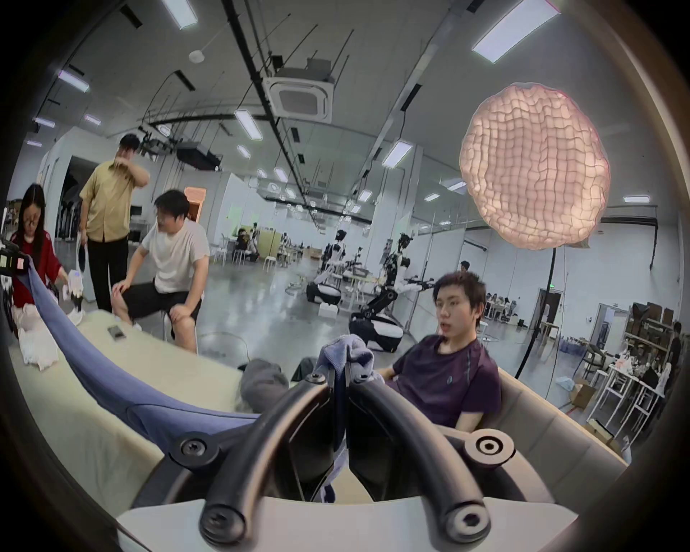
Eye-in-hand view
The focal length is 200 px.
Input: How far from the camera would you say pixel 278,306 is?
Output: 3311 millimeters.
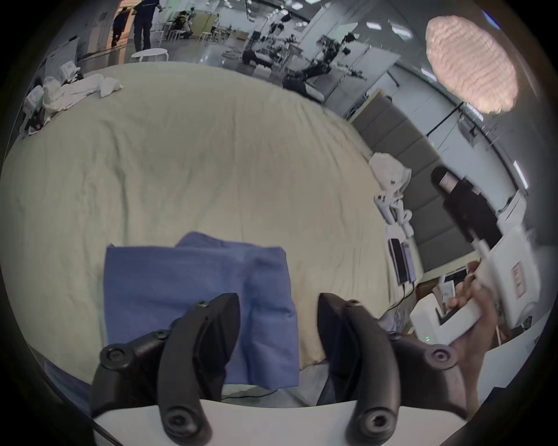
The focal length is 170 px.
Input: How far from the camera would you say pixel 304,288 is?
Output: 261 millimeters.
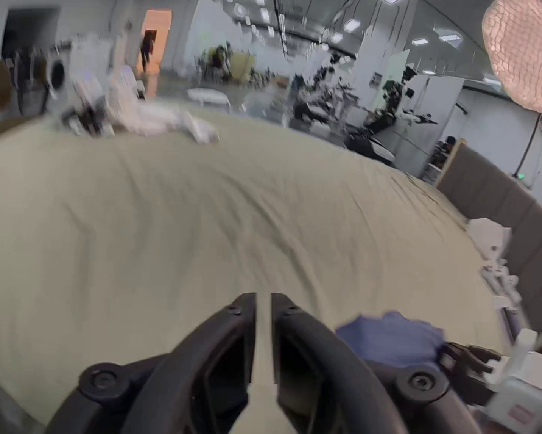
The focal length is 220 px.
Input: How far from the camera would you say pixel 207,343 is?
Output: 67 millimeters.
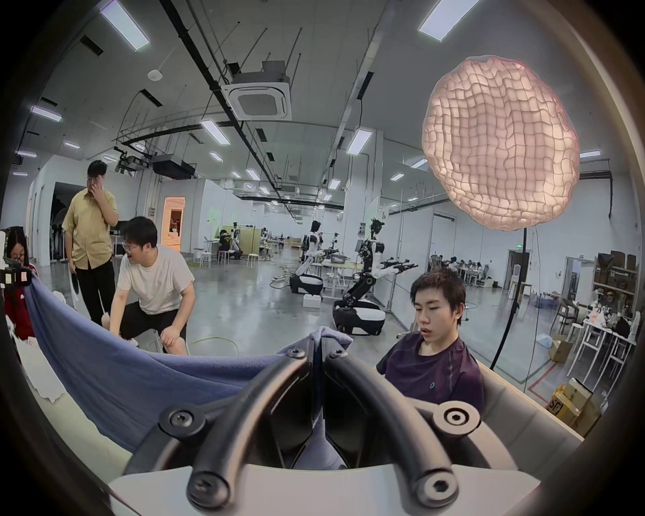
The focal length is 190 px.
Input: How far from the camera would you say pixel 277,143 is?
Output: 5916 millimeters.
